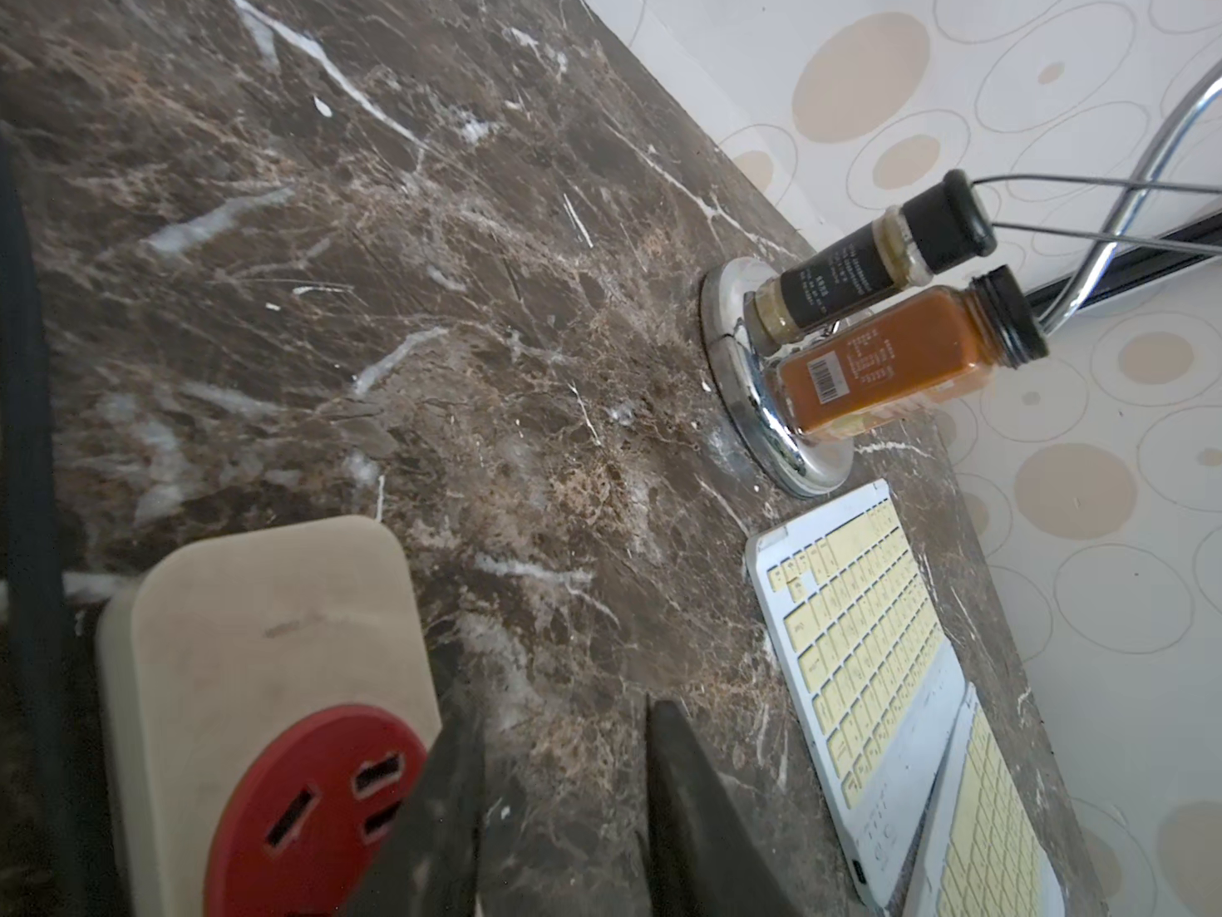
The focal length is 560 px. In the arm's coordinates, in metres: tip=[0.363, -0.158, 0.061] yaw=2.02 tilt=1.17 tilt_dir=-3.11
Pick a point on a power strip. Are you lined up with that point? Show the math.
Power strip: pixel (268, 610)
Where the gripper would land if it went straight down: (402, 743)
Gap right in the image ≈ -0.044 m
Gap up in the image ≈ 0.017 m
Image right, in the arm's axes = (cos(yaw), sin(yaw)) = (cos(2.02), sin(2.02)) = (-0.434, 0.901)
Image up, in the arm's axes = (-sin(yaw), cos(yaw)) = (-0.901, -0.434)
Move = gap right · image right + gap up · image up = -0.044 · (-0.434, 0.901) + 0.017 · (-0.901, -0.434) = (0.004, -0.047) m
New position = tip + move = (0.363, -0.158) + (0.004, -0.047) = (0.367, -0.205) m
Length of the move = √(0.004² + (-0.047)²) = 0.047 m
Lined up (within 0.02 m)? 0.047 ≥ 0.02, so no
